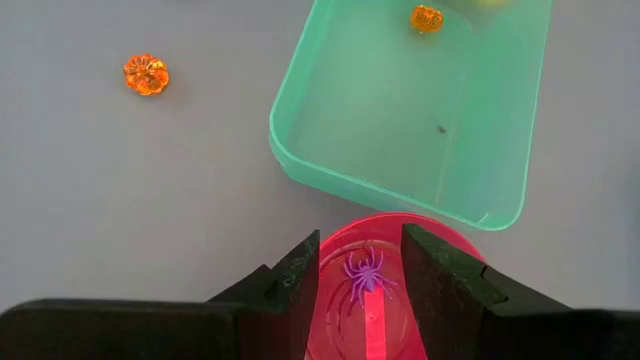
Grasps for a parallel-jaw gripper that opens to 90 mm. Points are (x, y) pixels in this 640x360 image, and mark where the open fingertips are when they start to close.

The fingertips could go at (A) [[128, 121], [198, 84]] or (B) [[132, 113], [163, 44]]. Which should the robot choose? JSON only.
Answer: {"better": "B", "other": "slips"}

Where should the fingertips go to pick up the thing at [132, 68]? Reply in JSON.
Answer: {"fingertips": [[112, 94], [184, 62]]}

